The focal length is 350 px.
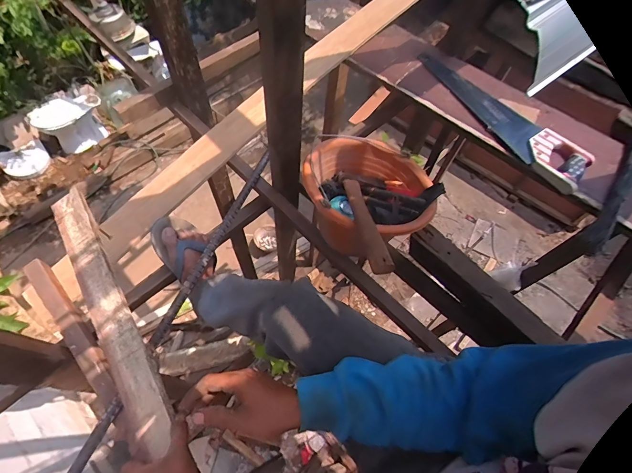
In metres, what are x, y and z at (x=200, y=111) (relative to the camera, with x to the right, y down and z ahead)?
(-0.322, -0.349, 0.973)

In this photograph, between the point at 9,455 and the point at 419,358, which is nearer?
the point at 419,358

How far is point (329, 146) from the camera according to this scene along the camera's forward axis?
721 millimetres

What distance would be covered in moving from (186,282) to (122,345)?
0.208 metres

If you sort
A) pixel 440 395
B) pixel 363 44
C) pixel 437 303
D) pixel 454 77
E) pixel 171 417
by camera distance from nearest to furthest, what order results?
pixel 440 395, pixel 171 417, pixel 437 303, pixel 454 77, pixel 363 44

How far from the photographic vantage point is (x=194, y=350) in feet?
7.281

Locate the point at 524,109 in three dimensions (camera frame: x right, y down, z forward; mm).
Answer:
(512, -311, 854)

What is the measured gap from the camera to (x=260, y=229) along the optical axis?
2.848 meters

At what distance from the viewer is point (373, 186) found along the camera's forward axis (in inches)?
28.98

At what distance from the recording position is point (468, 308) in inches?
26.55

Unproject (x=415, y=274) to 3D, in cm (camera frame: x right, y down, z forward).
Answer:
(21.6, 8.2, 75.4)

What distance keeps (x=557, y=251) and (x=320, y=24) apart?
42.55 inches

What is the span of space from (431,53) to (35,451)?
7.677 feet

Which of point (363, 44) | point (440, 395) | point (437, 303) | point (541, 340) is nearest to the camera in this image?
point (440, 395)

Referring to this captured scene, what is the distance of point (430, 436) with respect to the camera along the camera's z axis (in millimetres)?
411

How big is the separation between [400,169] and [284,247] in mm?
514

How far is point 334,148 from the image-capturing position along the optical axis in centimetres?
72.6

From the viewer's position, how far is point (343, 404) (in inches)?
15.78

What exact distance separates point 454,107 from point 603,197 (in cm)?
38.0

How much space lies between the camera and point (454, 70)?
0.925 metres

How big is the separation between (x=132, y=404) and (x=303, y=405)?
0.261 m

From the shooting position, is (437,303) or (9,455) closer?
(437,303)

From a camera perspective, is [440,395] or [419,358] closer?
[440,395]
